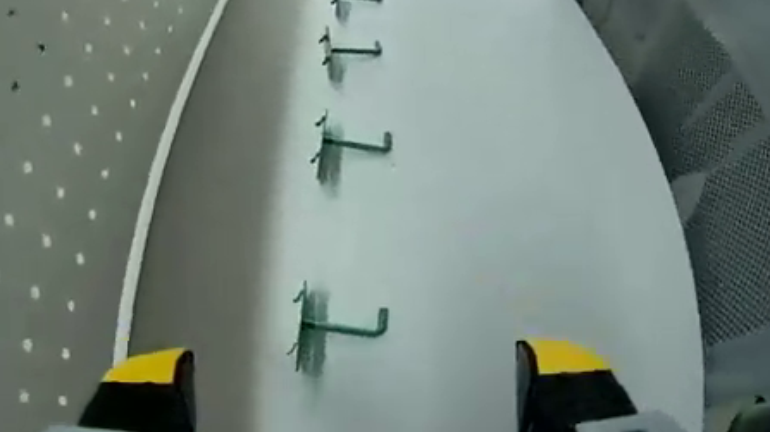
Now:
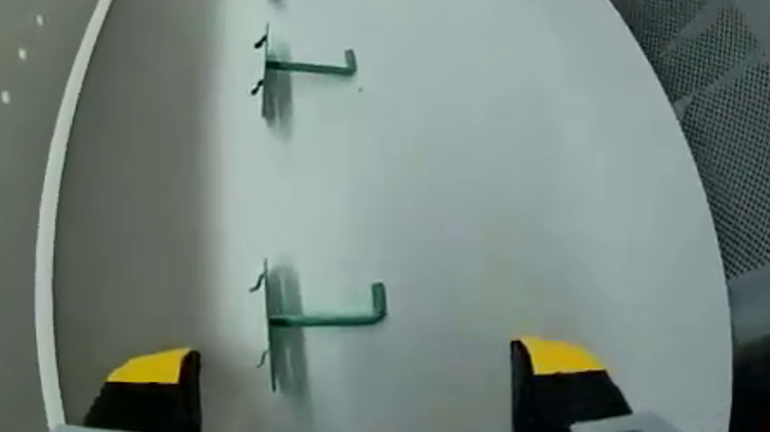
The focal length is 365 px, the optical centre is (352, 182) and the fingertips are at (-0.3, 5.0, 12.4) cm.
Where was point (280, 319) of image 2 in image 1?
[310, 322]
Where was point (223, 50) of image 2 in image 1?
[291, 121]
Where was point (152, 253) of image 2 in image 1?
[221, 269]
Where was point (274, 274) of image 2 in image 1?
[312, 295]
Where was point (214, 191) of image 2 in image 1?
[276, 229]
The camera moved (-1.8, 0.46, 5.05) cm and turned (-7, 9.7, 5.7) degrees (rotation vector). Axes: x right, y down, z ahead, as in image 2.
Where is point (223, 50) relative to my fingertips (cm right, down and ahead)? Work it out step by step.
Same point in image 1: (291, 121)
Lens distortion: too large to triangulate
Depth by eye ≈ 16.7 cm
Right of the camera ≈ -6.5 cm
Down from the camera ≈ -6.7 cm
From the fingertips = (right, down, depth) − fingertips = (-6.5, -6.7, 16.7) − (-0.3, 5.0, 12.4) = (-6.2, -11.7, 4.3) cm
Between the fingers? no
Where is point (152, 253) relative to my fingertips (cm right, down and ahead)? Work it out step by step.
Same point in image 1: (221, 269)
Lens distortion: too large to triangulate
Depth by eye ≈ 13.1 cm
Right of the camera ≈ -8.2 cm
Down from the camera ≈ 2.9 cm
From the fingertips = (right, down, depth) − fingertips = (-8.2, 2.9, 13.1) − (-0.3, 5.0, 12.4) = (-7.9, -2.1, 0.7) cm
Between the fingers? no
